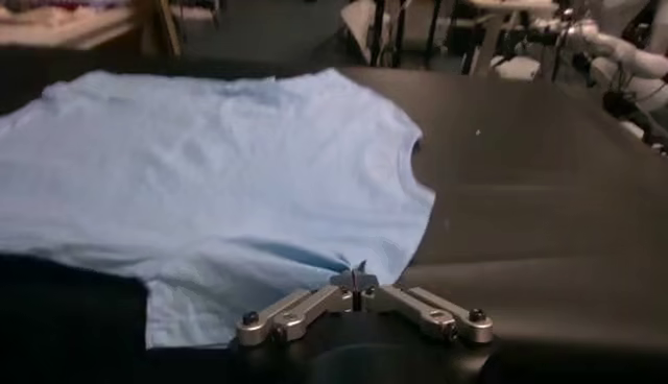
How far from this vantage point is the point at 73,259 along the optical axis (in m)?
0.242
